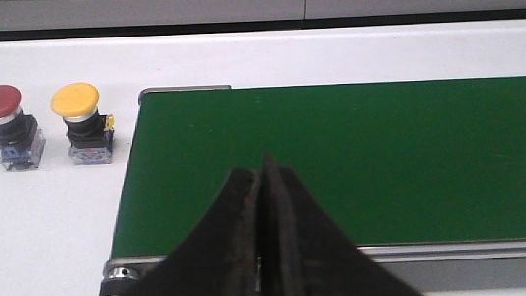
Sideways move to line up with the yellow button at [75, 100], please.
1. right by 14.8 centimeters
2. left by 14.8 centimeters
2.
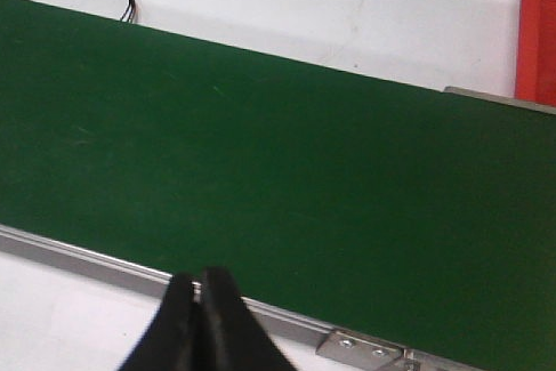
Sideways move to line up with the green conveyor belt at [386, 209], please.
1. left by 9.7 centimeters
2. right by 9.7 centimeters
2.
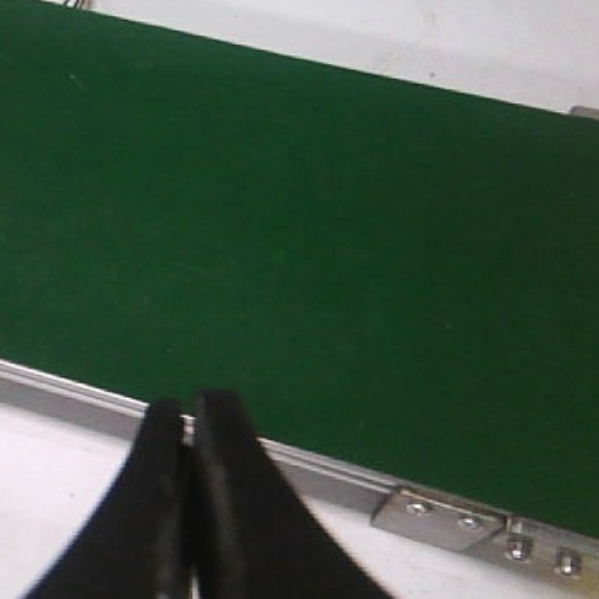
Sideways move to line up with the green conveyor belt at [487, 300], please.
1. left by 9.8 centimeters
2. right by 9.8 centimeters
2.
